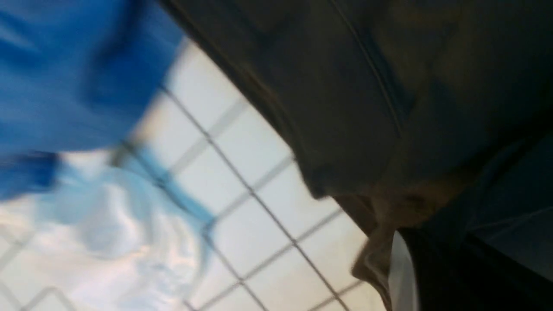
Input: Now determine: the surface at (517,211) or the surface at (220,199), which is farther from the camera?
Output: The surface at (220,199).
Input: Estimate, in the real 3D scene, the distance from the surface at (128,15) to the surface at (96,216).
Output: ~0.109 m.
Input: The surface at (104,239) nearer to the lens than the surface at (128,15)? (yes/no)
Output: No.
Input: How far does the camera sit from the surface at (372,115)?
Output: ~0.196 m.
